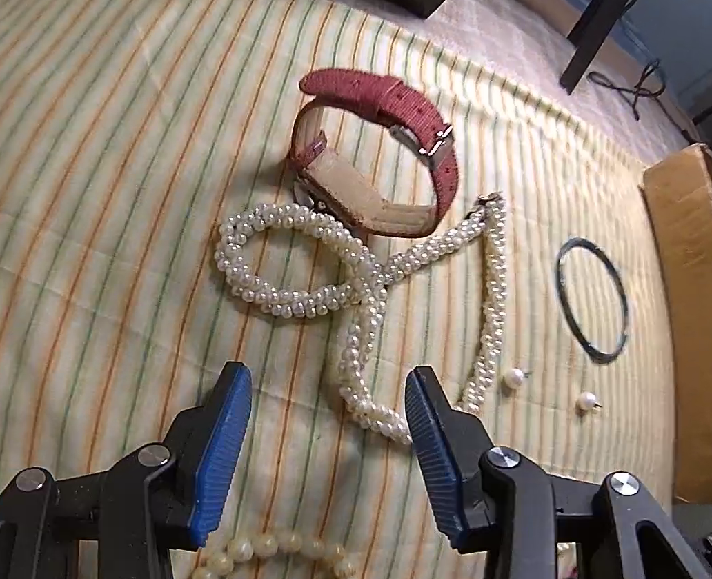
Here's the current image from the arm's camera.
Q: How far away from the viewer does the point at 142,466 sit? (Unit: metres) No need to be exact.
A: 0.07
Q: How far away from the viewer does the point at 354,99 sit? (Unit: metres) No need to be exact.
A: 0.11
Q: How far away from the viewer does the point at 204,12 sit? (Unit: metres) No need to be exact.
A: 0.15
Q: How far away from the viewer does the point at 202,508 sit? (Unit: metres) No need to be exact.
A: 0.07
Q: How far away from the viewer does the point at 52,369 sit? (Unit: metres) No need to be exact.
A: 0.10
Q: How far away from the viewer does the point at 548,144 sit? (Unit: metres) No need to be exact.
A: 0.23
